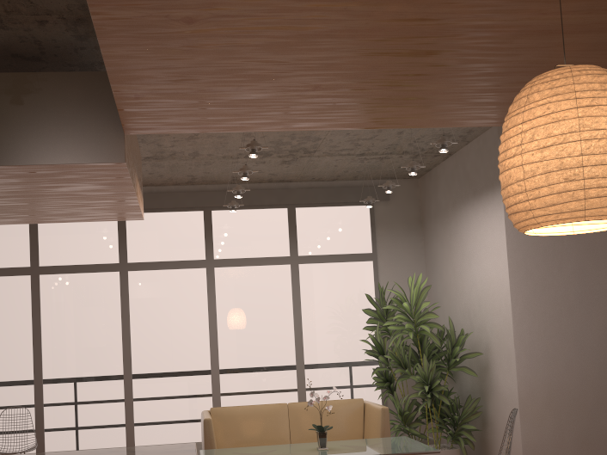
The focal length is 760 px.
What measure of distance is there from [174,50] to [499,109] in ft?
7.06

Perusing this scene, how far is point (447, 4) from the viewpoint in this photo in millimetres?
3151

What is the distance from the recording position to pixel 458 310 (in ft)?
27.4

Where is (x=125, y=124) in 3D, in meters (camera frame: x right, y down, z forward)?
(-1.04, -0.60, 4.45)

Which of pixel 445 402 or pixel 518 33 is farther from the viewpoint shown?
pixel 445 402

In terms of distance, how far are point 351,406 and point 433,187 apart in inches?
111

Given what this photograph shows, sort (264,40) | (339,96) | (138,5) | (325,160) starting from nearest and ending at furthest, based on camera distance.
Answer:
(138,5) → (264,40) → (339,96) → (325,160)

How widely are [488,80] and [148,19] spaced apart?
190cm

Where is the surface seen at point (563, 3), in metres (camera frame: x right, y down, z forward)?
(1.05, -0.91, 3.22)

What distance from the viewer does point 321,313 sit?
360 inches

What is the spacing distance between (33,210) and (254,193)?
3595 mm

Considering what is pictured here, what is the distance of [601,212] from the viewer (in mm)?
2036

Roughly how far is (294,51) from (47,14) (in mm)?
1679

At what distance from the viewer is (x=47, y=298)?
28.4 ft

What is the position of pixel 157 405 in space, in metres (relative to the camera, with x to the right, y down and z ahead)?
(-1.70, 2.07, 8.66)

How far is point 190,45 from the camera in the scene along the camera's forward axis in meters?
3.36

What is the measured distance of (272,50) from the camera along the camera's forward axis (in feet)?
11.5

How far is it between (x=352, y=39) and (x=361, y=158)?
4922mm

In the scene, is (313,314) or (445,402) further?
(313,314)

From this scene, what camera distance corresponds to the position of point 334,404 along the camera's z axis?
25.5 feet

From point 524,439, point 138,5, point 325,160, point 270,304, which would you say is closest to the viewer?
point 138,5

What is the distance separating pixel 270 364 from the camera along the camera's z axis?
8946mm

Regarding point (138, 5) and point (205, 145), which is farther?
point (205, 145)
